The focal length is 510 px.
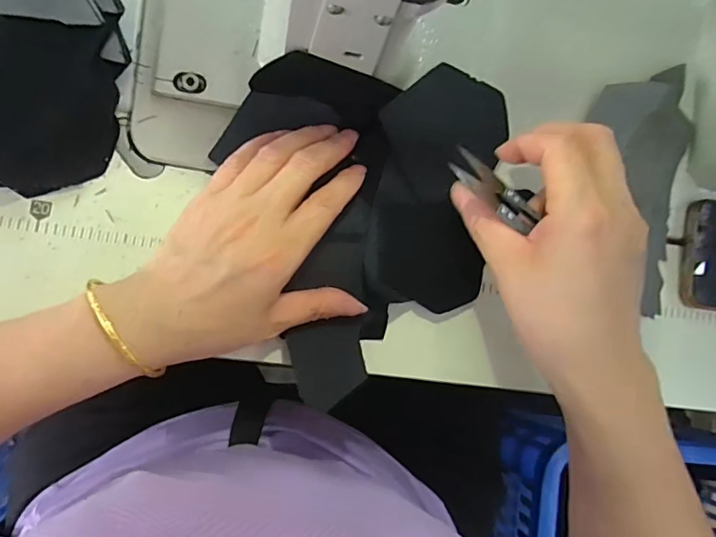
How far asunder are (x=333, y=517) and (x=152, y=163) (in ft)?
0.749

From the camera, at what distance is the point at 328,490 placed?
0.255m

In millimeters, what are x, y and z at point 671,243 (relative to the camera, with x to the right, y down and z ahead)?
(223, -18, 372)

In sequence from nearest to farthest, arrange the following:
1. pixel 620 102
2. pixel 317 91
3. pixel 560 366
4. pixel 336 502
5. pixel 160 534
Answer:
pixel 160 534 < pixel 336 502 < pixel 560 366 < pixel 317 91 < pixel 620 102

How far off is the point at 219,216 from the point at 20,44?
14.1 centimetres

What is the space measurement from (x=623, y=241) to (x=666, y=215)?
0.158 meters

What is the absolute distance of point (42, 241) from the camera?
29.7 centimetres

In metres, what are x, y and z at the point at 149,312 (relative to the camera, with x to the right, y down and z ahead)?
(-0.105, 0.022, 0.256)

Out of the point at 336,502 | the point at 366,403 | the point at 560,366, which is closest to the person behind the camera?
the point at 336,502

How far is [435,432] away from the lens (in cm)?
45.7

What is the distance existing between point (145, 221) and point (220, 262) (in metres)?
0.079

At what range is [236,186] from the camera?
28.0 centimetres

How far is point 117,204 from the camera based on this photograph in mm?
309

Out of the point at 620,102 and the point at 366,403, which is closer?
the point at 620,102

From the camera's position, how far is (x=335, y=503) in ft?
0.764

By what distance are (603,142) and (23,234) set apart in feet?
1.071

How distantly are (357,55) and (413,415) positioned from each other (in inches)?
11.89

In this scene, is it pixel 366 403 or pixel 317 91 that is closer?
pixel 317 91

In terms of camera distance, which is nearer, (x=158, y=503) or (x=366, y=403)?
(x=158, y=503)

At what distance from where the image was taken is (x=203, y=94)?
1.017ft

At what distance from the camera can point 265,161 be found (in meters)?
0.281

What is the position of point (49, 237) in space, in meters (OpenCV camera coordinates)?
(-0.182, -0.018, 0.298)

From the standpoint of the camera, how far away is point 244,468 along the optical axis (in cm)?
27.2
